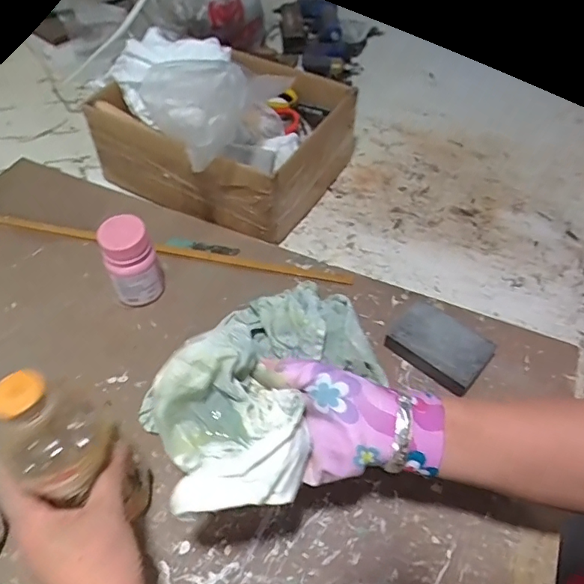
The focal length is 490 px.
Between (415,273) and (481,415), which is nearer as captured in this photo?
(481,415)

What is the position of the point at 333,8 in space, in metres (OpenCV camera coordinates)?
(0.093, -0.638, 1.104)

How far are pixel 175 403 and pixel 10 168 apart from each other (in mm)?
605

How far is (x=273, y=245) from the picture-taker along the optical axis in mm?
668

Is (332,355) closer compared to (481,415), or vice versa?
(481,415)

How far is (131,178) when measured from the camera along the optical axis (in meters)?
0.726

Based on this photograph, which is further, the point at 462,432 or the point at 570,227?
the point at 570,227

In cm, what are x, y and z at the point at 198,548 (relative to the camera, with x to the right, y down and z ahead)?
(-8.0, 22.1, 42.4)

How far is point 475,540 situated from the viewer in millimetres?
430

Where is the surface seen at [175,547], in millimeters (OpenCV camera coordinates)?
(-101, 222, 426)

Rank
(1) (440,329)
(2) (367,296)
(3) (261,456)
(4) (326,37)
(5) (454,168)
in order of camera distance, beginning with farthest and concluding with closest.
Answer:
1. (4) (326,37)
2. (5) (454,168)
3. (2) (367,296)
4. (1) (440,329)
5. (3) (261,456)

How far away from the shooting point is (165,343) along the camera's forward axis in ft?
1.841

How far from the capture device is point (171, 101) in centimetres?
64.1

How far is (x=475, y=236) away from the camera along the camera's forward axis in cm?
67.7

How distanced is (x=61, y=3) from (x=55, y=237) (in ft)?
2.138

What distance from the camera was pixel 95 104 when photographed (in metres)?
0.675

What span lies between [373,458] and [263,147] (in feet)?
1.455

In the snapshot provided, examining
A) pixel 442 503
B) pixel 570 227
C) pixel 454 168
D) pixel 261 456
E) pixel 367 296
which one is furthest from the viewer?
pixel 454 168

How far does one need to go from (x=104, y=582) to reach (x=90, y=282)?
1.300 feet

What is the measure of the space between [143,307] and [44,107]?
0.561 meters

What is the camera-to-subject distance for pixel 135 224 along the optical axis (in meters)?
0.534

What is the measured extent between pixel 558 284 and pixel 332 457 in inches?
16.61

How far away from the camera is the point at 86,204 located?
73.1 cm
